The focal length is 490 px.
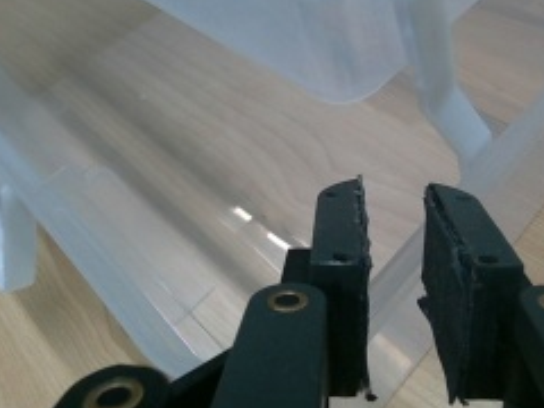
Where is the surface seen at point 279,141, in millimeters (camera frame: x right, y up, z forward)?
(5, 35, 277)

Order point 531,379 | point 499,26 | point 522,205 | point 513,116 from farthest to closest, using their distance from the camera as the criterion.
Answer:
point 499,26 > point 513,116 > point 522,205 > point 531,379

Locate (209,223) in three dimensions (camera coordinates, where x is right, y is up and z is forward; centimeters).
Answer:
(-3.0, -1.0, 25.8)

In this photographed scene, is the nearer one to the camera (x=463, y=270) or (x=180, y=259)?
(x=463, y=270)

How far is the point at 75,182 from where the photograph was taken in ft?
0.991

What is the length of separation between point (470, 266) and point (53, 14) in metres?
0.438

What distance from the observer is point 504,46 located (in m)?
0.272

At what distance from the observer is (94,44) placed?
0.384 meters

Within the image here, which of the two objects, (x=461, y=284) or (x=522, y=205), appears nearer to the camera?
(x=461, y=284)

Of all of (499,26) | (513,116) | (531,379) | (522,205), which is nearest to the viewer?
(531,379)

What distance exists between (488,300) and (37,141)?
1.054 ft

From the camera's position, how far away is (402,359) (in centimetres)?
19.1

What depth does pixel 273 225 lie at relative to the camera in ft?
0.808

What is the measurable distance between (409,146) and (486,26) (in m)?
0.107

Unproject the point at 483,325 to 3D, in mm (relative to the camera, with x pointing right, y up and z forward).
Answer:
(32, -19, 71)

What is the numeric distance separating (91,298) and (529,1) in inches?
12.02

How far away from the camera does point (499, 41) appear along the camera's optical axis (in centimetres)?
27.6

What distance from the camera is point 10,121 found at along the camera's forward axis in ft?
1.155

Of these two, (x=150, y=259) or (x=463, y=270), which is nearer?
(x=463, y=270)

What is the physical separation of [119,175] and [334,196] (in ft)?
0.707

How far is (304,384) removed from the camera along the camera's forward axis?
0.056 m

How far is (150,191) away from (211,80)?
3.43 inches

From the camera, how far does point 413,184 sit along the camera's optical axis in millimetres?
237
